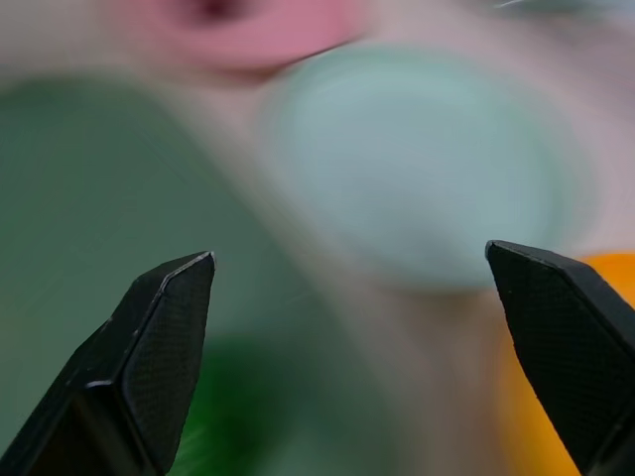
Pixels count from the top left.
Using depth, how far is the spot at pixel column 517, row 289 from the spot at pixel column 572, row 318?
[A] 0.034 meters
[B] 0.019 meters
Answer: B
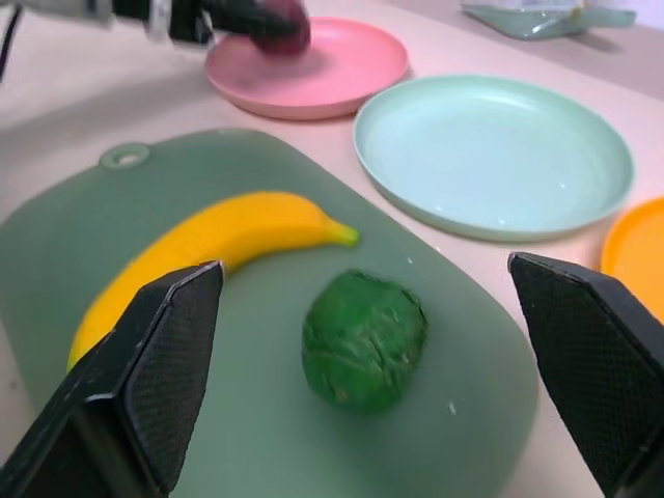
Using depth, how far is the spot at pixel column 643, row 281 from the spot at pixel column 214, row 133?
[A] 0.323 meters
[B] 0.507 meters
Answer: A
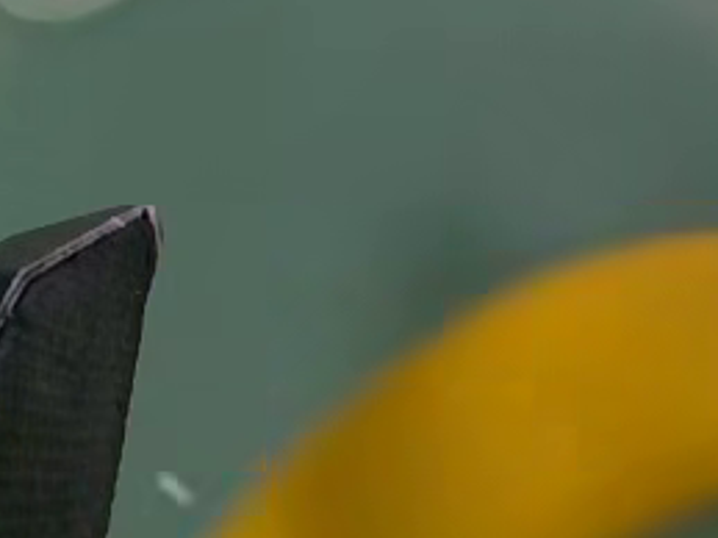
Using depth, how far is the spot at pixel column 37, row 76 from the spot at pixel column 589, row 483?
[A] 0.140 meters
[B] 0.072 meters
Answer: A
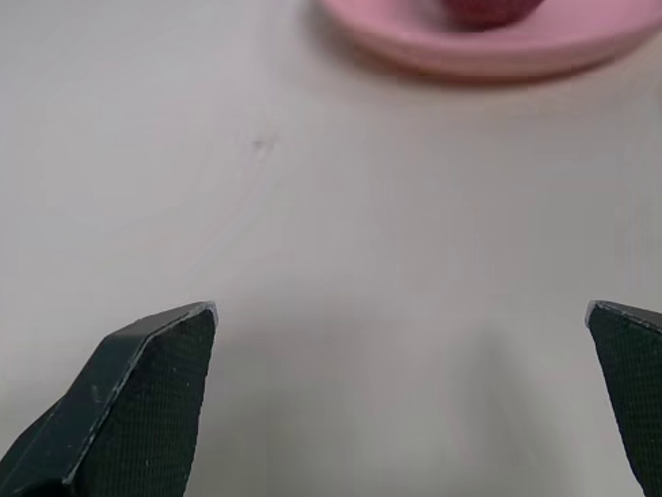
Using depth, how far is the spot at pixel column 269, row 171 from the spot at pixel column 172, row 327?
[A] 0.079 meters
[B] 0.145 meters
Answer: B
